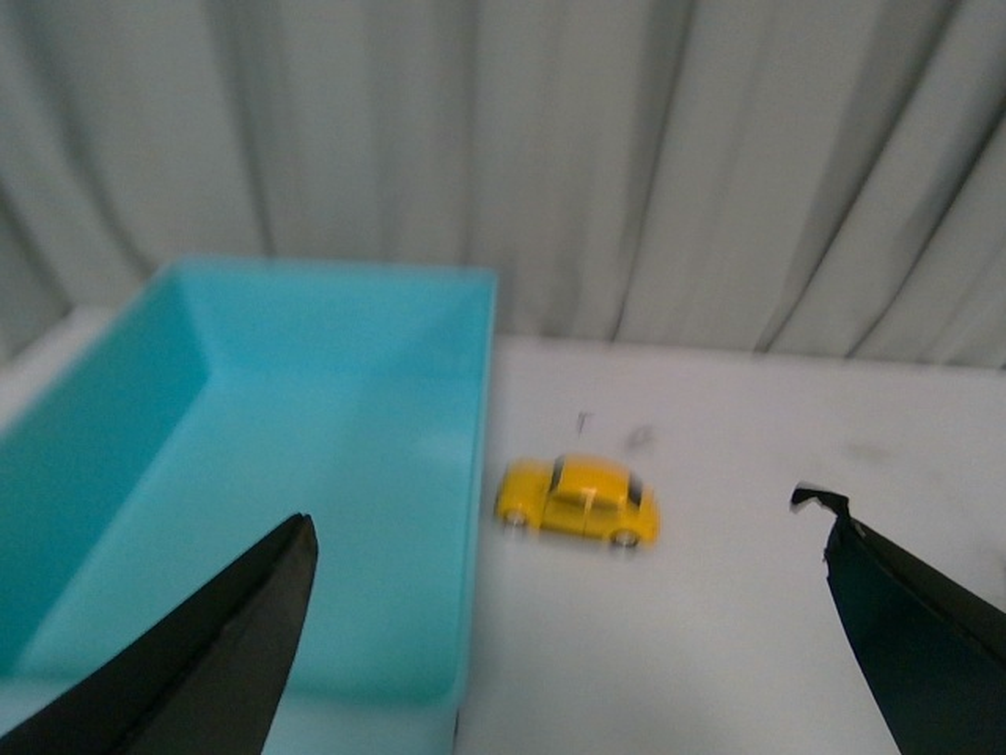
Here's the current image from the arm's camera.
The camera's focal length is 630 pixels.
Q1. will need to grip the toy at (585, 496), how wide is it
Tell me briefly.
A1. Probably around 49 mm.

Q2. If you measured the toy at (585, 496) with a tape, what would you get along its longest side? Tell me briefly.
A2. Estimated 101 mm.

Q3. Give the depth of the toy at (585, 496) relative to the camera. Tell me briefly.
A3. The depth is 383 mm.

